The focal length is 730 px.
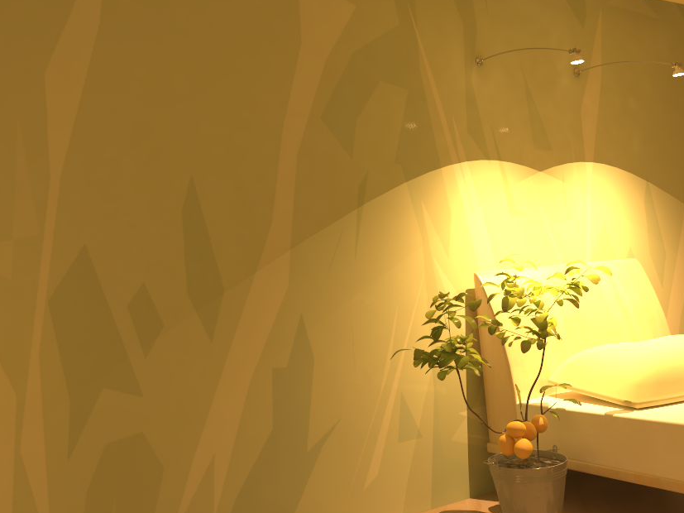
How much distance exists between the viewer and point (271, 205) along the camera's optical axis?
8.45ft

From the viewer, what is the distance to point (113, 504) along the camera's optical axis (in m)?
2.21

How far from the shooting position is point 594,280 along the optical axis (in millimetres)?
2491

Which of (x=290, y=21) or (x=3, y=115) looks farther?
(x=290, y=21)

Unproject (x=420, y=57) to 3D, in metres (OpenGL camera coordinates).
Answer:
(0.32, 0.81, -2.99)

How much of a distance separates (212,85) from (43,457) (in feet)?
4.24

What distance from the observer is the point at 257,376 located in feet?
8.19

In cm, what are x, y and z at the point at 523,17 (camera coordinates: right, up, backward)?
(82, 108, -333)

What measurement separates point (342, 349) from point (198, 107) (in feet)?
3.27

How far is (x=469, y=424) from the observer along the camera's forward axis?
297cm

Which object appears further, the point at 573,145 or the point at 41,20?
the point at 573,145

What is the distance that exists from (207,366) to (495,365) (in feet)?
3.83

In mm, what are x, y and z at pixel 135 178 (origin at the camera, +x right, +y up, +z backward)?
(-660, 249, -2325)

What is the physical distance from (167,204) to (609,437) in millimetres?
1649

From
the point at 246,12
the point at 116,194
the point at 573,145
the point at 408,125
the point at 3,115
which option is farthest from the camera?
the point at 573,145

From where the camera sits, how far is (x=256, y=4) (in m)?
2.61

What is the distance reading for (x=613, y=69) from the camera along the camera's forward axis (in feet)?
11.9

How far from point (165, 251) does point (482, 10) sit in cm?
180

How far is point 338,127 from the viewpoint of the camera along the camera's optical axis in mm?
2750

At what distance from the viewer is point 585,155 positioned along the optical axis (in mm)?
3471

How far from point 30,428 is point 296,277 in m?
0.98

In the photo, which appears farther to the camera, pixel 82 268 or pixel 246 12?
pixel 246 12

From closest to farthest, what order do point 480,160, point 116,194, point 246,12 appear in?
point 116,194
point 246,12
point 480,160
